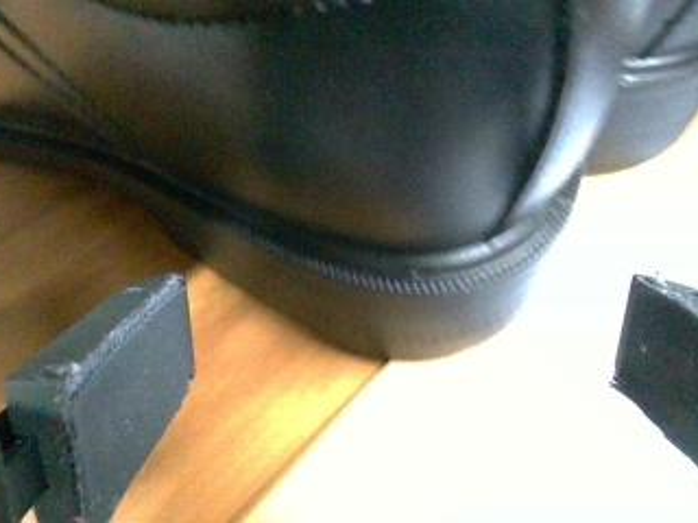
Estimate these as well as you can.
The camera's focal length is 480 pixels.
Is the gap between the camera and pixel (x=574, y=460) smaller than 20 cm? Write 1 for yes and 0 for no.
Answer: 1
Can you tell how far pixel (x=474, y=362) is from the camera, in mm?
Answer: Approximately 118 mm
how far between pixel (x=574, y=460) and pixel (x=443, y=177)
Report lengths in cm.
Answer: Approximately 7.7 cm
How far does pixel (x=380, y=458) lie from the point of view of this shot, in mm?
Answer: Approximately 107 mm
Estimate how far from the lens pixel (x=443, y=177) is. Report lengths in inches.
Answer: Approximately 3.0 in
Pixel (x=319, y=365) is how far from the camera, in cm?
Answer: Approximately 11.8 cm
